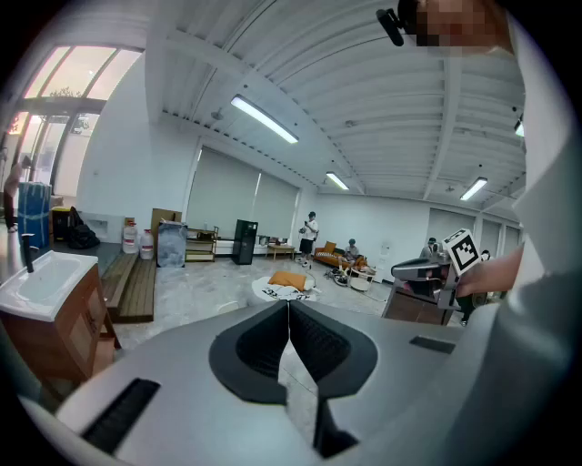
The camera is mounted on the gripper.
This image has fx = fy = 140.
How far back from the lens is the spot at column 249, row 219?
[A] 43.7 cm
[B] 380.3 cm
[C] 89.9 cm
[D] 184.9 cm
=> B
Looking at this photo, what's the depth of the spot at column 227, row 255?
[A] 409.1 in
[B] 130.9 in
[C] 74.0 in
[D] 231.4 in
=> B
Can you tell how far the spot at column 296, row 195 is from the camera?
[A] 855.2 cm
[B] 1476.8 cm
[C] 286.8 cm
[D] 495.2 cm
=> D
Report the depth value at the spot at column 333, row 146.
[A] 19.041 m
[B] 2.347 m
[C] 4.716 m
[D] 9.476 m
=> B
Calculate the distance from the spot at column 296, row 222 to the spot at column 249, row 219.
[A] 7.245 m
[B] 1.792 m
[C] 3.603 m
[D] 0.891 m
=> B
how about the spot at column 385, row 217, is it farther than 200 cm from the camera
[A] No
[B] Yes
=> B
